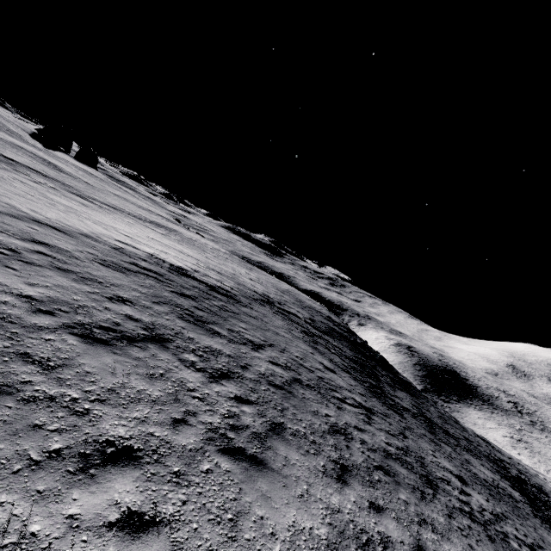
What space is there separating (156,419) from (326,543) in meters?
3.76

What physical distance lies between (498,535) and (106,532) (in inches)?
540

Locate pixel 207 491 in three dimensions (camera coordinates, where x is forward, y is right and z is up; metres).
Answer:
(4.46, -1.09, -3.49)

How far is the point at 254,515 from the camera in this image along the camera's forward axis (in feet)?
14.9

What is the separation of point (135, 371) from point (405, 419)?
1738cm

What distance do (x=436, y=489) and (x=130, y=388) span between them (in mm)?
11578

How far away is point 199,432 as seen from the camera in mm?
5547

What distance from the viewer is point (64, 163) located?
45969 mm

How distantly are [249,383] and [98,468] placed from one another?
5.11m

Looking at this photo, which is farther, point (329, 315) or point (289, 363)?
point (329, 315)

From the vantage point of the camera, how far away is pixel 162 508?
12.6ft

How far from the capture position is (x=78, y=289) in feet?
26.9

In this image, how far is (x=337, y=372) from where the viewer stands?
1681cm

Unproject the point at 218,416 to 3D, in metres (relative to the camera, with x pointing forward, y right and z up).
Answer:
(6.35, -1.32, -3.25)

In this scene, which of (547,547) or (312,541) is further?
(547,547)

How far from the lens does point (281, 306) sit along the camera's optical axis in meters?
25.4

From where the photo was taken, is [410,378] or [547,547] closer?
[547,547]

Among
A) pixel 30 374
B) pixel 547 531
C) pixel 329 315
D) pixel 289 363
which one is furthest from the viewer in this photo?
pixel 329 315

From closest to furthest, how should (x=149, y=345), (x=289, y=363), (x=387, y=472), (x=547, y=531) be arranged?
1. (x=149, y=345)
2. (x=387, y=472)
3. (x=289, y=363)
4. (x=547, y=531)

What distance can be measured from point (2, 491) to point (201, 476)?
2.59 metres

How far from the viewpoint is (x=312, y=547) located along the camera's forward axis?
460 cm

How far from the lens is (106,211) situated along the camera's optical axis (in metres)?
24.1

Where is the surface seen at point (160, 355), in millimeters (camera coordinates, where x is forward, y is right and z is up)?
(7355, -3069, -2149)
